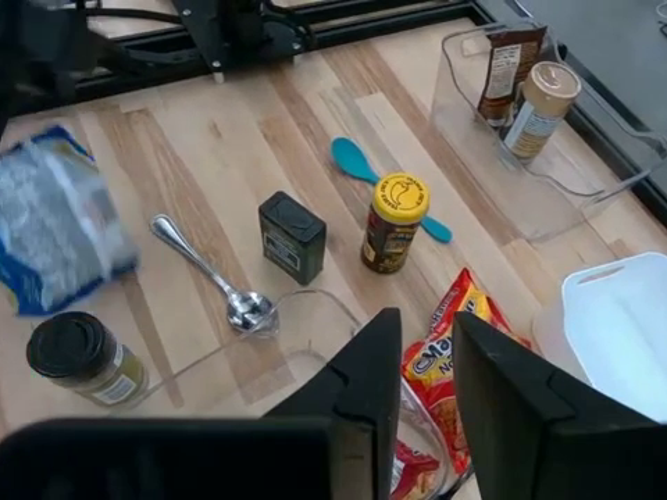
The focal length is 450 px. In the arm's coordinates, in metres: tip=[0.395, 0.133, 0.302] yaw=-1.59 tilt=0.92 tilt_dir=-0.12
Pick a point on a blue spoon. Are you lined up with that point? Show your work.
Blue spoon: at (348, 153)
Going straight down, the gripper lands at: (347, 472)
Error right in the picture: about -0.019 m
Error up in the picture: about 0.338 m
Picture right, in the arm's axes = (cos(yaw), sin(yaw)) = (cos(-1.59), sin(-1.59)) = (-0.019, -1.000)
Picture up, in the arm's axes = (-sin(yaw), cos(yaw)) = (1.000, -0.019)
Move = error right * picture right + error up * picture up = -0.019 * (-0.019, -1.000) + 0.338 * (1.000, -0.019) = (0.338, 0.013) m
Goal = tip + move = (0.395, 0.133) + (0.338, 0.013) = (0.733, 0.146) m
Distance to move = sqrt(0.338^2 + 0.013^2) = 0.338 m
Lined up (within 0.02 m)? 0.338 >= 0.02, so no
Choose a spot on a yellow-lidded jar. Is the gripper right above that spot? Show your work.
Yellow-lidded jar: at (400, 203)
Going straight down, the gripper lands at: (347, 472)
Error right in the picture: about 0.027 m
Error up in the picture: about 0.197 m
Picture right, in the arm's axes = (cos(yaw), sin(yaw)) = (cos(-1.59), sin(-1.59)) = (-0.019, -1.000)
Picture up, in the arm's axes = (-sin(yaw), cos(yaw)) = (1.000, -0.019)
Move = error right * picture right + error up * picture up = 0.027 * (-0.019, -1.000) + 0.197 * (1.000, -0.019) = (0.196, -0.031) m
Goal = tip + move = (0.395, 0.133) + (0.196, -0.031) = (0.591, 0.102) m
Distance to move = sqrt(0.196^2 + (-0.031)^2) = 0.198 m
Lined up (within 0.02 m)? 0.198 >= 0.02, so no
